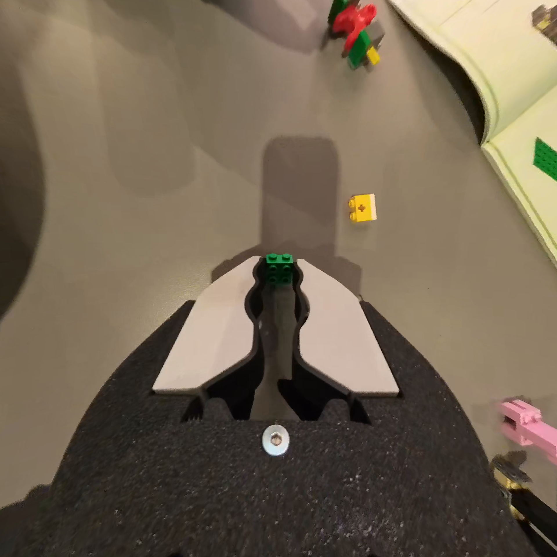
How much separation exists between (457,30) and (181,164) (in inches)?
7.33

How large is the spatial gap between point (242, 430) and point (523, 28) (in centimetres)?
25.8

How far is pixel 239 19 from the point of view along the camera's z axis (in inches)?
5.44

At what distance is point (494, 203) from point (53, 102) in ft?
0.932

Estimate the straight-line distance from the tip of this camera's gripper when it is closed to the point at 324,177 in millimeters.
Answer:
63

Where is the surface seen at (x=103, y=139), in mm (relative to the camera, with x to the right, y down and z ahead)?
(-101, -80, 135)

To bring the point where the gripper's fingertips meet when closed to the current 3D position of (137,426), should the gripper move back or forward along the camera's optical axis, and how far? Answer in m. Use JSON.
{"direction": "back", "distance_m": 0.088}

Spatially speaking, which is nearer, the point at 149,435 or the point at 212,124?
the point at 149,435

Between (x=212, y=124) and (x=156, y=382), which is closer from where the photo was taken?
(x=156, y=382)

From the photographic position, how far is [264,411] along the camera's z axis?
158 millimetres

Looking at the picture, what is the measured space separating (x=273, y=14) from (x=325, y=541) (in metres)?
0.225

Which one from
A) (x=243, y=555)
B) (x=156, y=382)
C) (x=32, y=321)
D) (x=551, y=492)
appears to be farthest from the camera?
(x=551, y=492)

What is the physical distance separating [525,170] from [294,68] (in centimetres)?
17.2

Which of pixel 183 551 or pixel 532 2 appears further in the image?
pixel 532 2

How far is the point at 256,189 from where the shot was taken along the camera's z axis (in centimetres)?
14.7

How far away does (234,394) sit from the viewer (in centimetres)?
7.0

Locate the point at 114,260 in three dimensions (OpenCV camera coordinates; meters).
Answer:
(-0.099, -0.011, 0.140)

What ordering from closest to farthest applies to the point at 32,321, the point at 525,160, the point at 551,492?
the point at 32,321 → the point at 525,160 → the point at 551,492

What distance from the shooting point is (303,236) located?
0.499 feet

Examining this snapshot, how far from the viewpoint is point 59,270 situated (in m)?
0.137

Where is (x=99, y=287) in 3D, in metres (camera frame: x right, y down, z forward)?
(-0.107, 0.005, 0.140)

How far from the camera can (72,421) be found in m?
0.144

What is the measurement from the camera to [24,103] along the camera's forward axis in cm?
12.9

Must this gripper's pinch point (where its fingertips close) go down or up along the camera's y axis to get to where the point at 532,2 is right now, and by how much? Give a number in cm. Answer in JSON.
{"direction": "up", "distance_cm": 15.9}

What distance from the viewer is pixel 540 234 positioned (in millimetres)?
168

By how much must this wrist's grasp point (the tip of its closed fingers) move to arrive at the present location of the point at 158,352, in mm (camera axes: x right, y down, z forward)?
(-37, 33, -71)

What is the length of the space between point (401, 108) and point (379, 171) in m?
0.042
